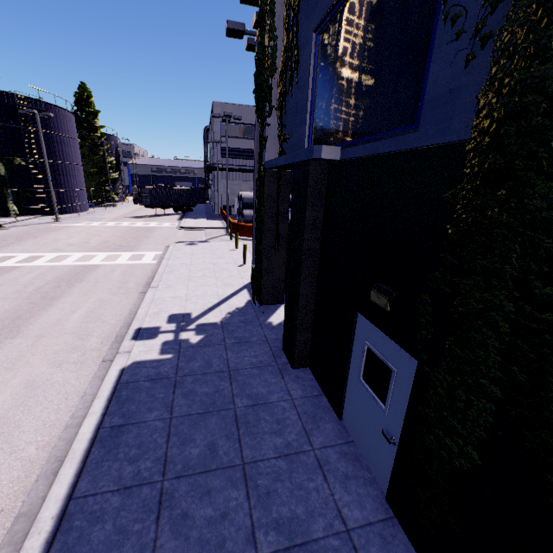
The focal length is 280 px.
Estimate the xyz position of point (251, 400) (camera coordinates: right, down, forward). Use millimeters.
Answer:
(-532, 2680, 5977)

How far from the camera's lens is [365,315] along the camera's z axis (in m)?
4.54

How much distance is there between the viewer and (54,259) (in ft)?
53.1

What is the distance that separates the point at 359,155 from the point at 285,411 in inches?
200

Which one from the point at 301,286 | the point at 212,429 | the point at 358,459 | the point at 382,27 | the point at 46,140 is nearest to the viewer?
the point at 382,27

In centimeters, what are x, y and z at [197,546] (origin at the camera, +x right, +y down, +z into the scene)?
(-101, 345, 354)

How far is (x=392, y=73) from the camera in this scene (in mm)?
3883

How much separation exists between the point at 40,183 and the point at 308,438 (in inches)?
1576

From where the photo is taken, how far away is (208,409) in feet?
18.7

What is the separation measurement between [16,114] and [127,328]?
113 ft

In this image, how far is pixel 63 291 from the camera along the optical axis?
11.8m

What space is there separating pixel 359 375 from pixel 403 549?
2215 mm

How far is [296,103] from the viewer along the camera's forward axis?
733 centimetres

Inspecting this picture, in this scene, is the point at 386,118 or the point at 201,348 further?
the point at 201,348

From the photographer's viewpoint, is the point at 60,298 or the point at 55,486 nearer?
the point at 55,486

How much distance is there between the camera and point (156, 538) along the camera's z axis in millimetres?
3596

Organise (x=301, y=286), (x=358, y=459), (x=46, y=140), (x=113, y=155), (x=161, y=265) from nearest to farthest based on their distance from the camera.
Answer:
(x=358, y=459)
(x=301, y=286)
(x=161, y=265)
(x=46, y=140)
(x=113, y=155)

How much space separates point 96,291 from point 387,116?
12.7 meters

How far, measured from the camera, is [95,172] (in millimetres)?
44625

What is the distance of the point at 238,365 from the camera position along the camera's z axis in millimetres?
7094

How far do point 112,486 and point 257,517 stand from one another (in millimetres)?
2235

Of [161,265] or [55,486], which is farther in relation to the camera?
[161,265]

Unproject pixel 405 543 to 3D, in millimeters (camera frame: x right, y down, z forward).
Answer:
(1713, 3546, 3666)
